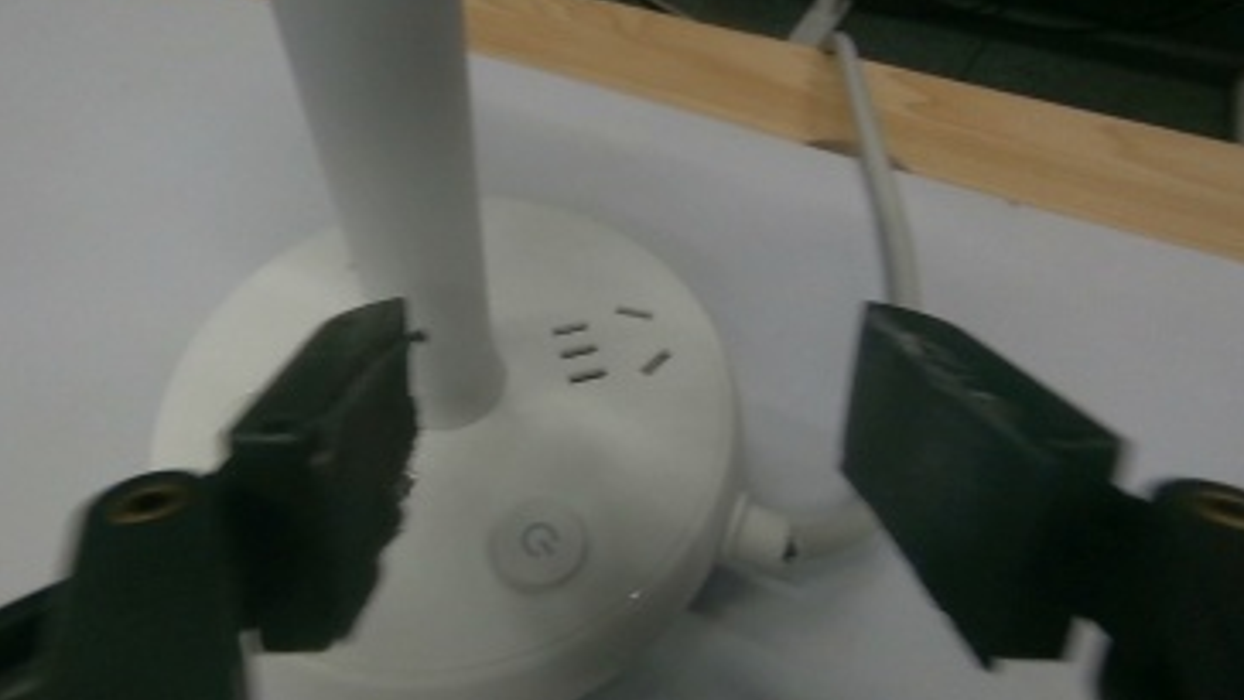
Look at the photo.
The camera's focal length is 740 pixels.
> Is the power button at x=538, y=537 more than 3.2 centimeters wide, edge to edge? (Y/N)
N
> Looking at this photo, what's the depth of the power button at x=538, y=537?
approximately 13 centimeters
